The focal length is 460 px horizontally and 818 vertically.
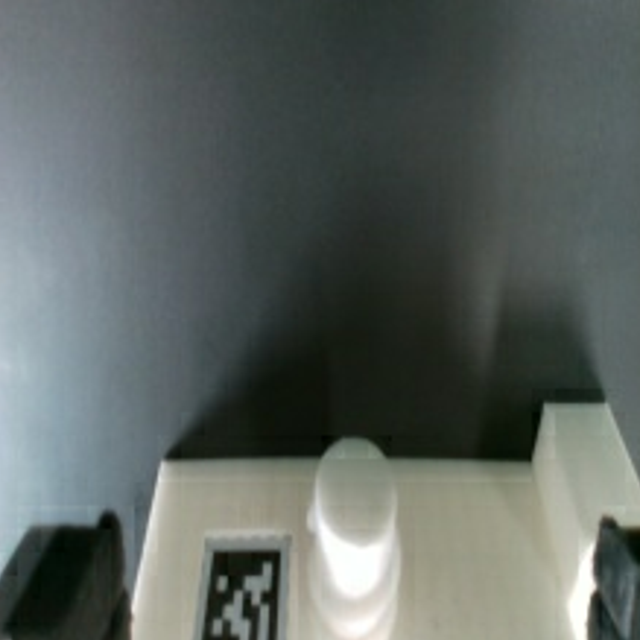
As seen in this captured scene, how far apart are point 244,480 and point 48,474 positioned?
6.6 centimetres

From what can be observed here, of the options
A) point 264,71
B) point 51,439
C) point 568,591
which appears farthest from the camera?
point 51,439

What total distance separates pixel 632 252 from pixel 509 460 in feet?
0.17

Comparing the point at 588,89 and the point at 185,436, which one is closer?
the point at 588,89

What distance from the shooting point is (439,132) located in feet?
0.37

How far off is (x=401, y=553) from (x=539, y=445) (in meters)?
0.05

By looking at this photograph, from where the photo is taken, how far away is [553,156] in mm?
115

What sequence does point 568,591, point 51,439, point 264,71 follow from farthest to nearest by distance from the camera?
point 51,439
point 568,591
point 264,71

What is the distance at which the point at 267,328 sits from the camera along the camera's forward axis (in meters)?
0.13

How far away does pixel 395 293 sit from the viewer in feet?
0.42

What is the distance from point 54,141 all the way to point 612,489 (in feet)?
0.51

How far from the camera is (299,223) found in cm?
12.2

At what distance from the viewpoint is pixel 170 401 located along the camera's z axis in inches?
5.66

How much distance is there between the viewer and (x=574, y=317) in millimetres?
132

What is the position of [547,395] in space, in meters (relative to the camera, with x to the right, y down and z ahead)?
(0.071, 0.013, 0.143)

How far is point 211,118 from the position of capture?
112 millimetres

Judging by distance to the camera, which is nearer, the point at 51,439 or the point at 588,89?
the point at 588,89

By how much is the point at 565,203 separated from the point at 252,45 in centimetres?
8.3

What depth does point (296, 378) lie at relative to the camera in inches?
5.53

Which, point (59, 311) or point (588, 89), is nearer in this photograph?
point (588, 89)

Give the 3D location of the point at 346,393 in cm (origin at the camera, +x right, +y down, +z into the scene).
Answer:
(0.8, 1.3, 14.3)

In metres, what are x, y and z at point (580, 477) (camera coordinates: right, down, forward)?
(0.073, 0.025, 0.130)

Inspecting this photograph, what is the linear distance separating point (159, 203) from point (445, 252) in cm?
7.6
